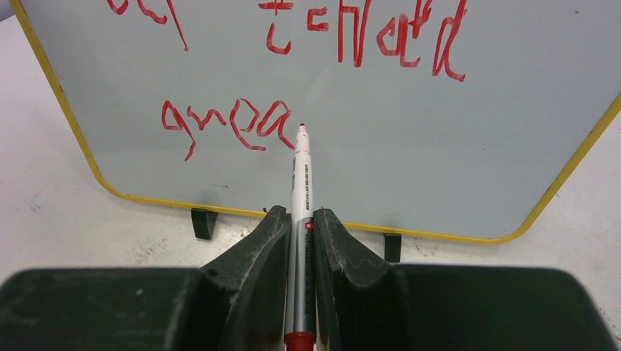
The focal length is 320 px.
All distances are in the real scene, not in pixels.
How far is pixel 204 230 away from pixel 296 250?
0.175 m

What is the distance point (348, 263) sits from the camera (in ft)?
0.262

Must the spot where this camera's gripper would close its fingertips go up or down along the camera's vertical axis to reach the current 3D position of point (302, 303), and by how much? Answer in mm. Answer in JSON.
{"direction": "down", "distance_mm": 24}

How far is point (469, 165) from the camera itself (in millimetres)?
216

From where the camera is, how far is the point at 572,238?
0.285m

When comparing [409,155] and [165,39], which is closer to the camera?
[165,39]

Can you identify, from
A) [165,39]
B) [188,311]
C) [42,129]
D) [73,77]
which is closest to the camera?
[188,311]

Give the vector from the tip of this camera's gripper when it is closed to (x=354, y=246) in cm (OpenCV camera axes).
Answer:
(1.6, 0.3, -5.7)

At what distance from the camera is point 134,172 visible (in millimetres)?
258

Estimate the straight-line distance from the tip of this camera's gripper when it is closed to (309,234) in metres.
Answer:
0.022

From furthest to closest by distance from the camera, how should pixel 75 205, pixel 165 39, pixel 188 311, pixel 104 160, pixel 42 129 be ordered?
pixel 42 129 > pixel 75 205 > pixel 104 160 > pixel 165 39 > pixel 188 311

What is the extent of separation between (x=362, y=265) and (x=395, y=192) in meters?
0.170

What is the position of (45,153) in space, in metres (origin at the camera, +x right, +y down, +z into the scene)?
(-0.270, -0.023, 0.322)

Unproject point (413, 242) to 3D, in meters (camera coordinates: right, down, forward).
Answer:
(0.093, 0.060, 0.281)

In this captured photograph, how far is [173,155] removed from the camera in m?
0.243

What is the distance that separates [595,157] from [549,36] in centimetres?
25.7

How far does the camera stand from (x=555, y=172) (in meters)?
0.210

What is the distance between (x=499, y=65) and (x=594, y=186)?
0.243m

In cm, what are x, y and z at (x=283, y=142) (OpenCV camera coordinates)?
(-1.7, -2.3, 22.4)

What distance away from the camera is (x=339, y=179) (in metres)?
0.238

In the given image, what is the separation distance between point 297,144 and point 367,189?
0.263 feet

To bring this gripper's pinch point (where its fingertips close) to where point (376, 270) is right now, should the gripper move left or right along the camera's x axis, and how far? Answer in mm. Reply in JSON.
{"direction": "right", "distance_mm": 19}

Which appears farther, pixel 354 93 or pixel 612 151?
pixel 612 151

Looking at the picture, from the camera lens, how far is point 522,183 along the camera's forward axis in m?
0.219

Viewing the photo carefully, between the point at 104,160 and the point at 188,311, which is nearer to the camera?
the point at 188,311

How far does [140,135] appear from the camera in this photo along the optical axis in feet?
0.768

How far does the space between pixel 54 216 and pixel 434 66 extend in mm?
336
